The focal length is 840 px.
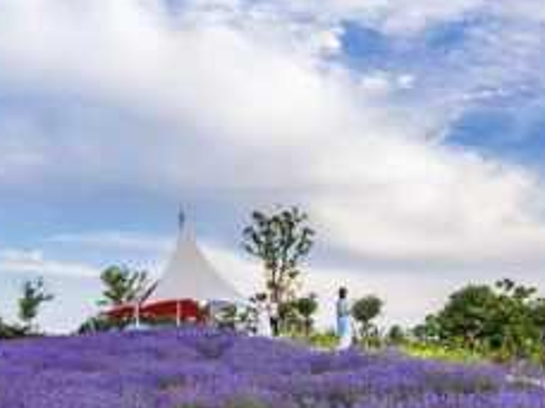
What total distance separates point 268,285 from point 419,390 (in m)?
17.2

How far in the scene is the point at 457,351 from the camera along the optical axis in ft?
42.0

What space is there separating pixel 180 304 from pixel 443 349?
6.86 meters

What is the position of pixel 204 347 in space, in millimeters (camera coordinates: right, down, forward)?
(-808, 1704, 9875)

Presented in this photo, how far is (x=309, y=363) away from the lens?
8.18 meters

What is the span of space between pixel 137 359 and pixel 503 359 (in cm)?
601

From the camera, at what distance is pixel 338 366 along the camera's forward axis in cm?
798

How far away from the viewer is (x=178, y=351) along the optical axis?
9036 mm

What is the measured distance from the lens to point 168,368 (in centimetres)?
717

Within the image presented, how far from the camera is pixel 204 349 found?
9.74 metres

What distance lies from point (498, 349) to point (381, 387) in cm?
895

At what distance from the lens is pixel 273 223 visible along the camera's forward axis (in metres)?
23.3

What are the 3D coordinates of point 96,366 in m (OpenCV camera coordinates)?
(-1.64, 1.53, 7.79)

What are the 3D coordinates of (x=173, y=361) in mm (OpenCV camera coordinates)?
(-958, 1529, 8052)

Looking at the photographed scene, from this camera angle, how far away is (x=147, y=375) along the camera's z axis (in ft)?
22.4

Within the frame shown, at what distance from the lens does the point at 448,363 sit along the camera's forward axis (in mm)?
7727
